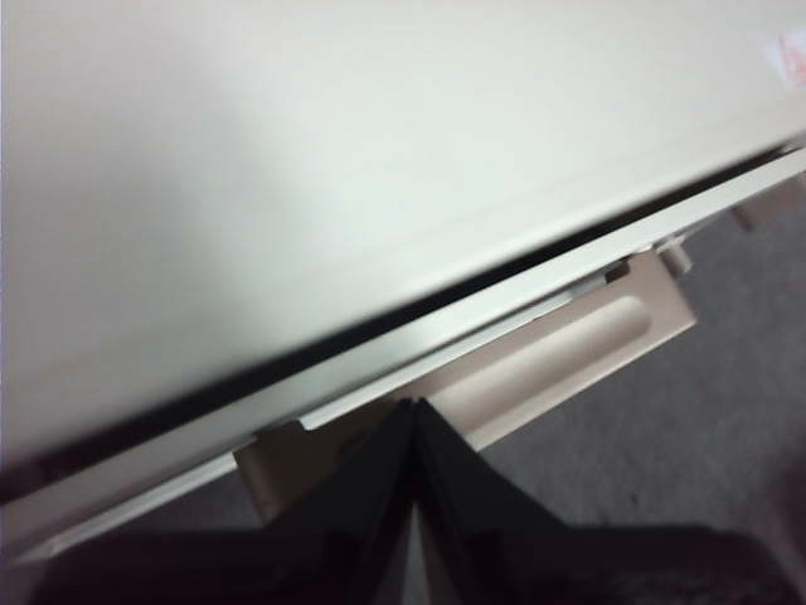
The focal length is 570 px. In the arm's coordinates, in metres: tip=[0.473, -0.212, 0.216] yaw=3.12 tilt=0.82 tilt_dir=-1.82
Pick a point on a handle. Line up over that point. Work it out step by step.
Handle: pixel (554, 358)
Spot straight below the gripper: (417, 440)
Offset right in the image ≈ 0.037 m
Offset up in the image ≈ 0.023 m
Image right, in the arm's axes = (cos(yaw), sin(yaw)) = (cos(3.12), sin(3.12)) = (-1.000, 0.022)
Image up, in the arm's axes = (-sin(yaw), cos(yaw)) = (-0.022, -1.000)
Move = offset right × image right + offset up × image up = 0.037 × (-1.000, 0.022) + 0.023 × (-0.022, -1.000) = (-0.038, -0.022) m
Goal = tip + move = (0.473, -0.212) + (-0.038, -0.022) = (0.435, -0.234) m
Length of the move = √((-0.038)² + (-0.022)²) = 0.044 m
Lined up before moving (within 0.02 m)? 0.044 ≥ 0.02, so no
